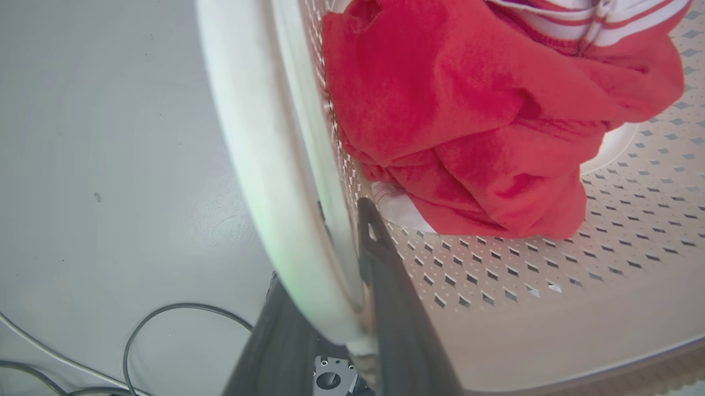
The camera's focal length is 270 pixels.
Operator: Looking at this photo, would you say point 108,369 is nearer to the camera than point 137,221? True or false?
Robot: False
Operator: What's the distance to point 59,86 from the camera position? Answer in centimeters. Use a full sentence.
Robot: The z-distance from the camera to point 59,86 is 33.7 centimeters.
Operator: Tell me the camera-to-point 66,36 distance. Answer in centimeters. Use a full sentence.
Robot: Measured from the camera, point 66,36 is 32.2 centimeters away.
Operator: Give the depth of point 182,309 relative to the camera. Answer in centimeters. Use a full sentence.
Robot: Along the camera's viewing axis, point 182,309 is 41.2 centimeters out.
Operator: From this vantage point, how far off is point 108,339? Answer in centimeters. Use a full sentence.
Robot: The distance between the lens and point 108,339 is 42.3 centimeters.
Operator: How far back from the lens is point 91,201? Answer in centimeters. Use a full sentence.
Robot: Seen from the camera, point 91,201 lies at a depth of 37.2 centimeters.
